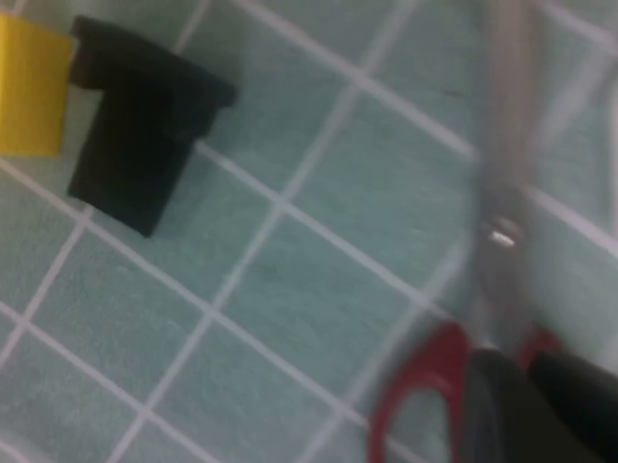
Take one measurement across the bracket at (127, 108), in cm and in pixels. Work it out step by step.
Actual size ≈ 4.8 cm
Endpoints: (78, 199), (161, 47)
Size in the image = √((161 − 78)² + (199 − 47)²) = 173 px
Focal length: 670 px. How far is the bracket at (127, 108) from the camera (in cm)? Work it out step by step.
Distance from the camera = focal length × actual size / size in the image = 670 × 4.8 / 173 = 18.6 cm
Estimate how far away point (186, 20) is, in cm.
19.2
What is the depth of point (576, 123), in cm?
17.7
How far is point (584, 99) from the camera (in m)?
0.176
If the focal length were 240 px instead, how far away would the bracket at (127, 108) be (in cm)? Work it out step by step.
Distance from the camera = focal length × actual size / size in the image = 240 × 4.8 / 173 = 6.7 cm
